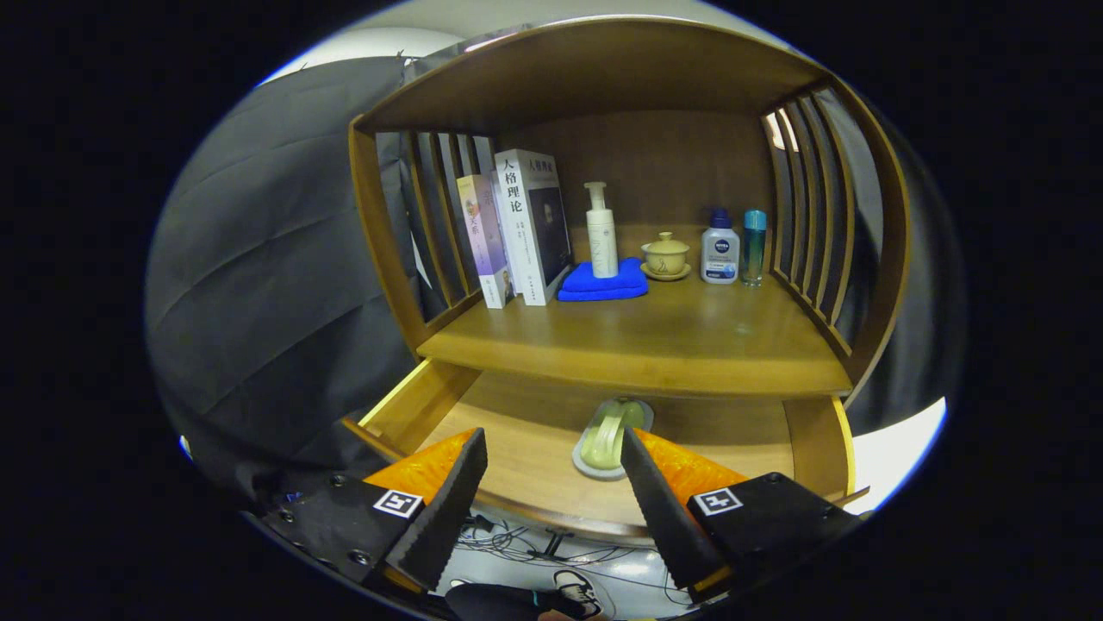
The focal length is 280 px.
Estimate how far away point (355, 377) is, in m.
0.72
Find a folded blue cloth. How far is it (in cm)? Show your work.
Location: (603, 283)
Edge pixels: (561, 285), (644, 276)
Size in pixels = √((644 − 561)² + (285 − 276)²) = 83 px
Actual size ≈ 12.6 cm
Depth = focal length × actual size / size in pixels = 280 × 12.6 / 83 = 42.5 cm
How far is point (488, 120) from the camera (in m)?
0.35
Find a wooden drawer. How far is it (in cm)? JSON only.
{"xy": [517, 448], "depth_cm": 31.5}
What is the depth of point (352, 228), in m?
0.67
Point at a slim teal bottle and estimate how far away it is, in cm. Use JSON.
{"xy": [754, 246], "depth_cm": 34.7}
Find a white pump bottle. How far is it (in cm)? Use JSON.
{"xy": [601, 233], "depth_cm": 41.5}
